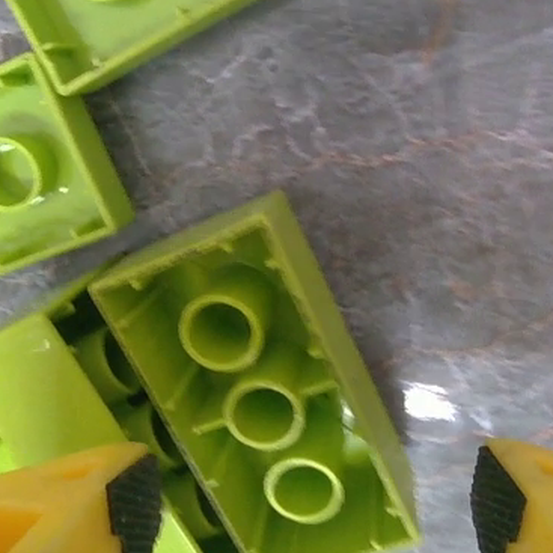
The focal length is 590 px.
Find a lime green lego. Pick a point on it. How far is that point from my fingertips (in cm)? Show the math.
Where the fingertips would meet: at (312, 465), depth ≈ 9.3 cm
Lime green lego: at (225, 320), depth ≈ 10.5 cm
Ahead = object depth - fingertip depth = 10.5 - 9.3 = 1.2 cm
Right of the fingertips ≈ -1.6 cm
Down from the fingertips ≈ -2.2 cm
Distance = √(ahead² + right² + down²) = √(1.2² + (-1.6)² + (-2.2)²) = 3.0 cm
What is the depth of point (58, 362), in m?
0.089
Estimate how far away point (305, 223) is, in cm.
11.1
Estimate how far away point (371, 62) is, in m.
0.101
